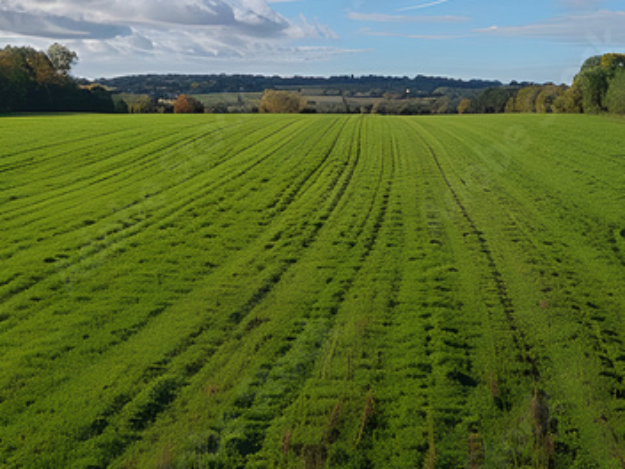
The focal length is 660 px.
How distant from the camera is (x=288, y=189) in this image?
1027 inches

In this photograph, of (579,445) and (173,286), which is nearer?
(579,445)

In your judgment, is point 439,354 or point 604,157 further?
point 604,157

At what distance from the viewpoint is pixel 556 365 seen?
10.4 m

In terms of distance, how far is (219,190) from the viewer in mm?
25361

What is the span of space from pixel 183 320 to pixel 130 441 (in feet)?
13.1

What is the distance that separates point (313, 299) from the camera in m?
13.3

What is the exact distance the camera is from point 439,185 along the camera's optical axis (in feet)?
90.6

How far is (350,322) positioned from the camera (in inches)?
480

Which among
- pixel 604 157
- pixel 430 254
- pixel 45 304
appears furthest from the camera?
pixel 604 157

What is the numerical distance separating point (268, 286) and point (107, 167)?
2075 centimetres

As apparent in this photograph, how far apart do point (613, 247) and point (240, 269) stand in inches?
390

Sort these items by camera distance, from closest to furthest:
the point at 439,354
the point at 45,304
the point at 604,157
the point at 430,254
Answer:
1. the point at 439,354
2. the point at 45,304
3. the point at 430,254
4. the point at 604,157

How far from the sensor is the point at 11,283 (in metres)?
13.9

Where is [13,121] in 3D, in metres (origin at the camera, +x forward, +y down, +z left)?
(69.85, -12.55, 32.12)

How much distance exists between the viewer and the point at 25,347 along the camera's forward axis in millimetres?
10802

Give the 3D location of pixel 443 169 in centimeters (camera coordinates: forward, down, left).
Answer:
(3283, -348, -661)

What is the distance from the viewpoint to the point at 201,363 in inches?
411

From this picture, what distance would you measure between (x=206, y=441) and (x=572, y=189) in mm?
22109

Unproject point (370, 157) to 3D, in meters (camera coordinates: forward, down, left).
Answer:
(38.47, -4.81, -3.44)

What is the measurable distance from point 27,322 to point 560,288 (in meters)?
10.5

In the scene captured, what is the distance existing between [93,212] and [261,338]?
11795mm
